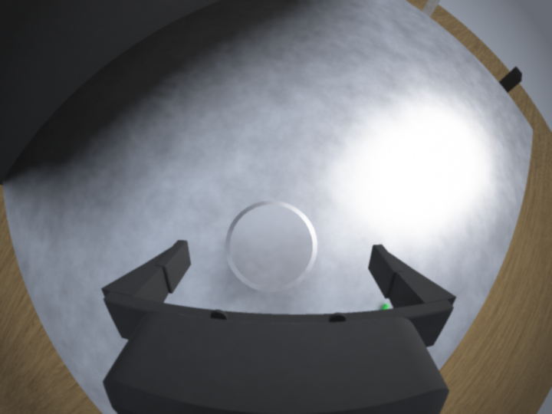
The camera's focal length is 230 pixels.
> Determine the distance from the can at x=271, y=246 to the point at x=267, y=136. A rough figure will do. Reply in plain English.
The distance of the can at x=271, y=246 from the point at x=267, y=136 is about 20 centimetres.
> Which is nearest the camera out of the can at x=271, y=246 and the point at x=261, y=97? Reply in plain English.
Of the can at x=271, y=246 and the point at x=261, y=97, nearest the camera position is the can at x=271, y=246.
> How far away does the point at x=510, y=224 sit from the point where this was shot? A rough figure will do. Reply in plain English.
The distance between the lens and the point at x=510, y=224 is 31 centimetres.
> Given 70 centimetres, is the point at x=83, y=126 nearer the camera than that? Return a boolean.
true
